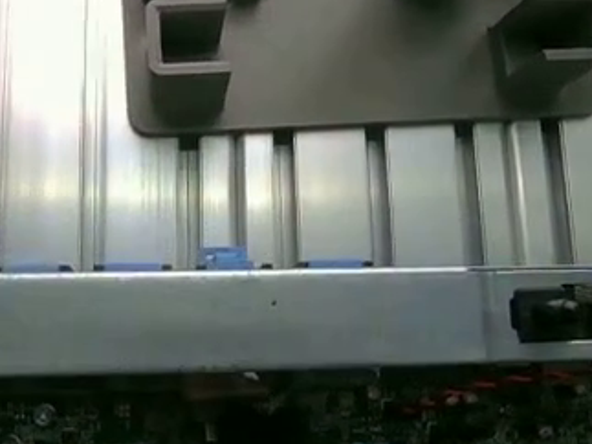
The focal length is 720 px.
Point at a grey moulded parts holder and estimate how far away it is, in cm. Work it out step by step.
Pixel: (556, 35)
Edges: (522, 0), (578, 76)
Apparent size = sqrt((578 - 522)^2 + (76 - 0)^2) = 94 px
Real size ≈ 3.9 cm
Distance = focal length * real size / apparent size = 720 * 3.9 / 94 = 29.9 cm
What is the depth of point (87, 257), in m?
0.29
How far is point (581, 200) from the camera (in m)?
0.31
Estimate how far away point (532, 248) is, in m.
0.31
